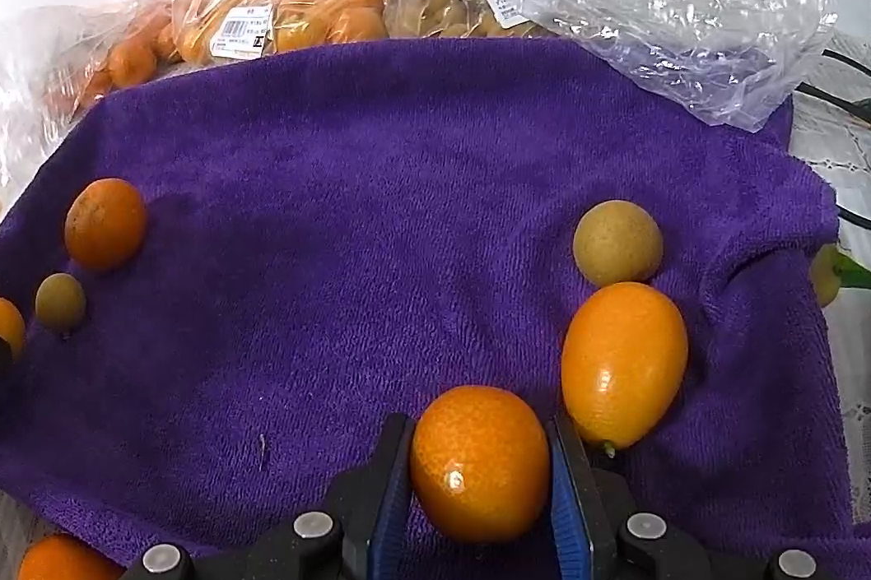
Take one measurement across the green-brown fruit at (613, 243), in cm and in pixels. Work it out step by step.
Real size ≈ 2.7 cm
Endpoints: (572, 249), (663, 236)
Apparent size = sqrt((663 - 572)^2 + (249 - 236)^2) = 92 px
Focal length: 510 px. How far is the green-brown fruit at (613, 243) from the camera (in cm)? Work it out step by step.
Distance = focal length * real size / apparent size = 510 * 2.7 / 92 = 15.0 cm
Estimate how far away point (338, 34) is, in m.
0.26
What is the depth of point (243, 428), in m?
0.14
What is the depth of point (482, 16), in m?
0.23
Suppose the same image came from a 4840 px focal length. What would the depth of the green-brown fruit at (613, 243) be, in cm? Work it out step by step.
Distance = focal length * real size / apparent size = 4840 * 2.7 / 92 = 142.0 cm
